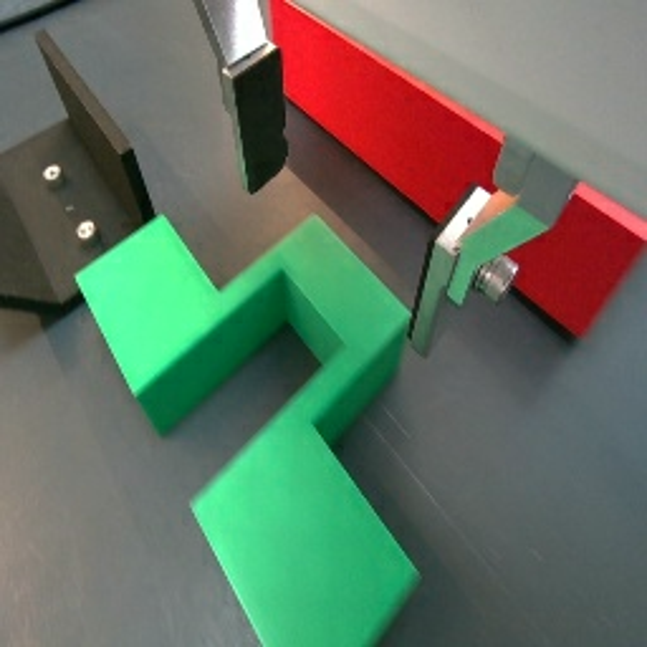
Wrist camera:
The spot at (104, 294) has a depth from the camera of seven inches.
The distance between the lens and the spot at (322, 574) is five inches.
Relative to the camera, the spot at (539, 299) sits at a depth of eight inches.
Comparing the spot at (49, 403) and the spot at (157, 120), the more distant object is the spot at (157, 120).
